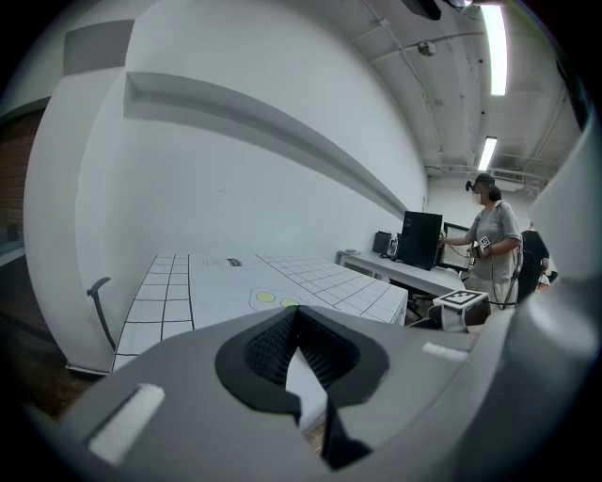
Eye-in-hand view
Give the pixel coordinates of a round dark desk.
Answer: I'd need a view that shows the round dark desk, and this one doesn't.
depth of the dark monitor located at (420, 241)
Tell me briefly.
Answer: Its depth is about 98 centimeters.
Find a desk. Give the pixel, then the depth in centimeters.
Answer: (396, 273), 83 centimeters
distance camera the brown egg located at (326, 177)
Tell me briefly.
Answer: I don't see the brown egg anywhere in the frame.
